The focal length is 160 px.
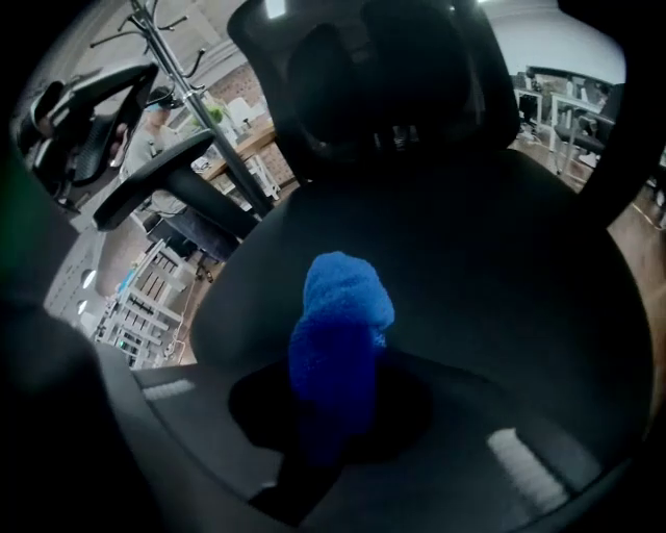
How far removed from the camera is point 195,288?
5.339 ft

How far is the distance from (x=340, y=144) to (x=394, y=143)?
0.10 m

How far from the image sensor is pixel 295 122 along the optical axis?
243 mm

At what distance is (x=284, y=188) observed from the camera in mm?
2408

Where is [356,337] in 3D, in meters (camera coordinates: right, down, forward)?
(0.011, 0.036, 0.071)

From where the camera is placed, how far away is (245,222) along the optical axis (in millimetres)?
288

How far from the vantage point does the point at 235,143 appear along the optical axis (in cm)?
56.4

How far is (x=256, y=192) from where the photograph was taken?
0.50m

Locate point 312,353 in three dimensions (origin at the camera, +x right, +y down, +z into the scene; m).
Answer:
(-0.011, 0.043, 0.069)

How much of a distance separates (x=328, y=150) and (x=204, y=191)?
24.8 centimetres

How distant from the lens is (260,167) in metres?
2.06

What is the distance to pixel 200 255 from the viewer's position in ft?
6.28

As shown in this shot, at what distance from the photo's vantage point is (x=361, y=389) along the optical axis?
0.203ft

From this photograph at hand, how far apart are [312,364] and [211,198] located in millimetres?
307

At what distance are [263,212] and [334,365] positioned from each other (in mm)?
613

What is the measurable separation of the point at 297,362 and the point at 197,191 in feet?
0.99

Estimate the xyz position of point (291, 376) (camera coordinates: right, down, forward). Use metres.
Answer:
(-0.022, 0.057, 0.069)
